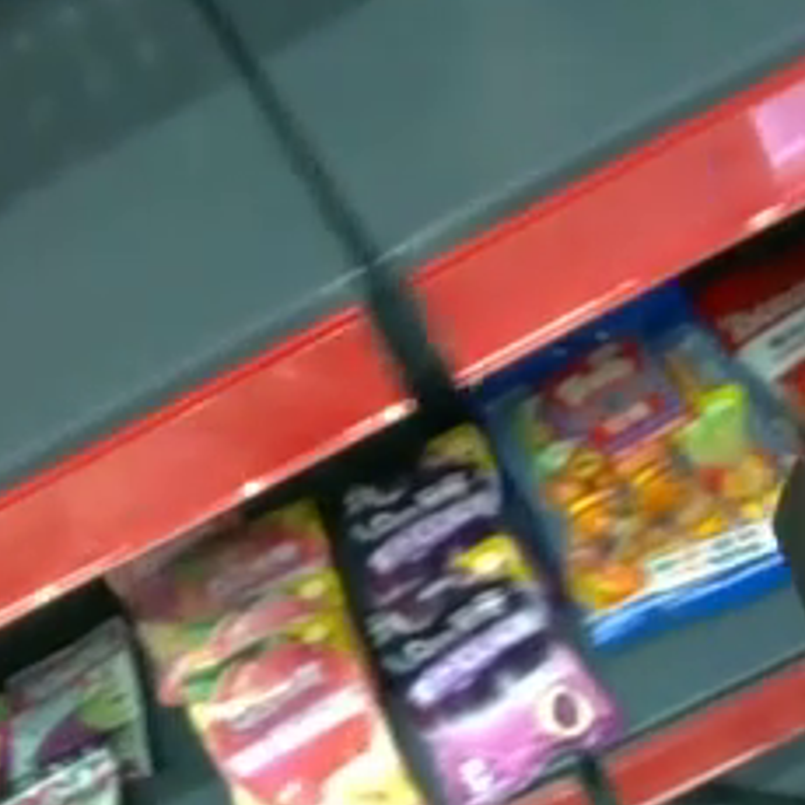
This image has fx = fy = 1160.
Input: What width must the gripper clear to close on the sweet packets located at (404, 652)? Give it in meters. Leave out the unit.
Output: 0.12
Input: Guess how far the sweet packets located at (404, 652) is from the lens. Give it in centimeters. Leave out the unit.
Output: 74
